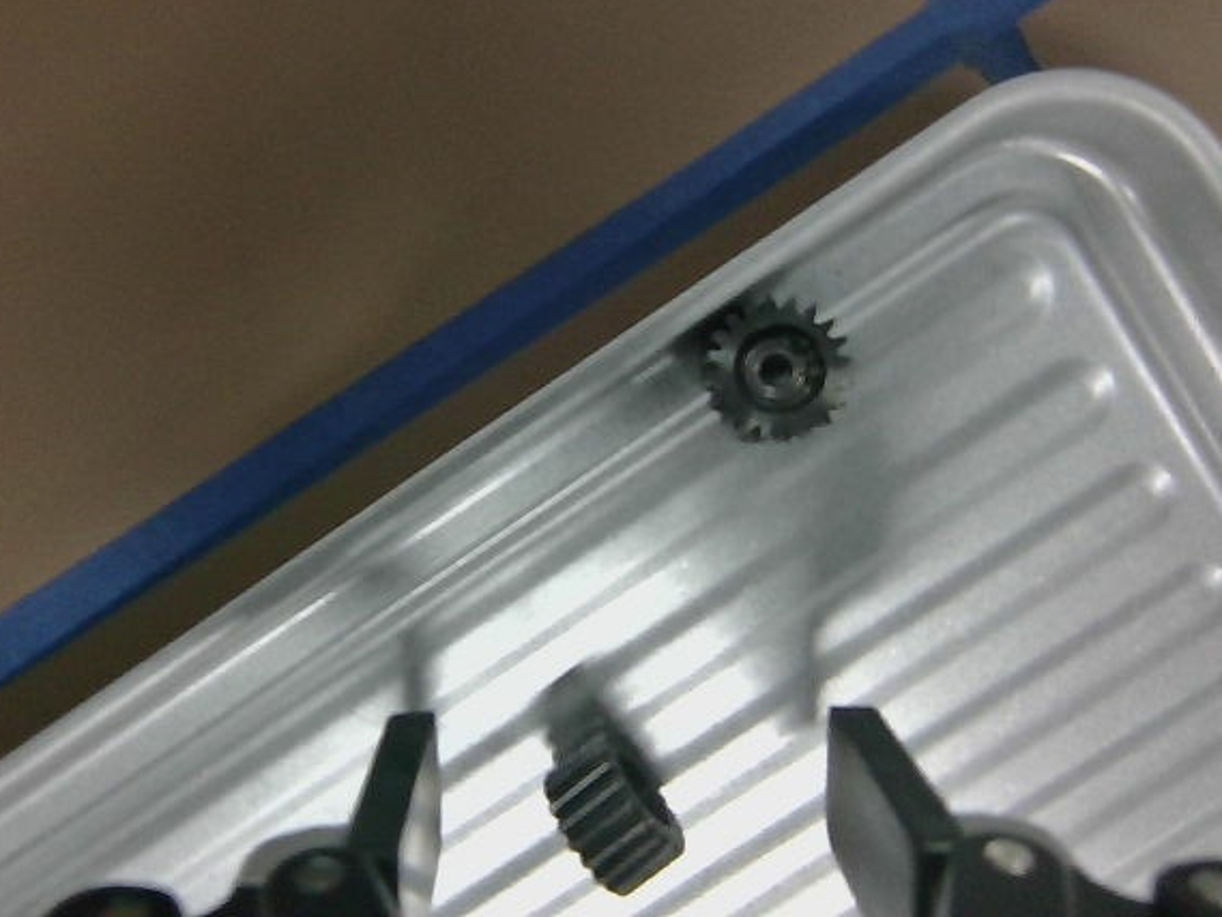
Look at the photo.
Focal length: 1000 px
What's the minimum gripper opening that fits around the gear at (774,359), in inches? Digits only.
0.8
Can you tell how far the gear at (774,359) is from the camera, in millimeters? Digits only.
147
